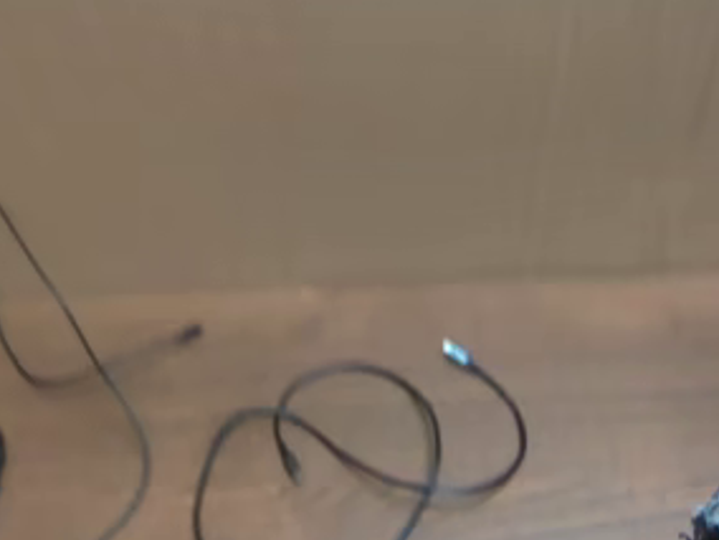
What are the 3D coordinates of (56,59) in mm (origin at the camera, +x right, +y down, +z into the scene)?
(-275, -191, 725)

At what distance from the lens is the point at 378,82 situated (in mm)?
754

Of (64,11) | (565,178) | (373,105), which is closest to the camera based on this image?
(64,11)

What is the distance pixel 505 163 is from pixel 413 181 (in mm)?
90

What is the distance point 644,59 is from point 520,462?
0.376 m

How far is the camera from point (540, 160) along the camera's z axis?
81.8cm

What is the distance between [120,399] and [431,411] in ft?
0.997

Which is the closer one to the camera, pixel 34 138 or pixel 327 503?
pixel 327 503

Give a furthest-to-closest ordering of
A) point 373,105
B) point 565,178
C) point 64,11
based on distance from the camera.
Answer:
point 565,178 > point 373,105 > point 64,11

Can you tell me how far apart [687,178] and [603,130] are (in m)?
0.110

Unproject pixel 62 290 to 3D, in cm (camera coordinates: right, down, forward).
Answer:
(-33.7, 2.3, 91.1)

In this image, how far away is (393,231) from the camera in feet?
2.870

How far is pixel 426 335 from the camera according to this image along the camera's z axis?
852 millimetres

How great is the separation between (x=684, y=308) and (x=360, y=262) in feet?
1.115

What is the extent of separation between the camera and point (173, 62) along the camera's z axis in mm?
732

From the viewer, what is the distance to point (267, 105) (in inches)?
30.16

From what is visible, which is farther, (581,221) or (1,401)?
(581,221)

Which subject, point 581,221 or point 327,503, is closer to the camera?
point 327,503

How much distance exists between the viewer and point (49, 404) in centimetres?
79.7

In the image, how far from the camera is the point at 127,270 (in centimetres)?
89.8

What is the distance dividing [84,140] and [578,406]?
53.5 cm

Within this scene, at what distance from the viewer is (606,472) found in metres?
0.736

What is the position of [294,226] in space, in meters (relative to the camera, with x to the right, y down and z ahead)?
(-0.069, -0.046, 0.865)
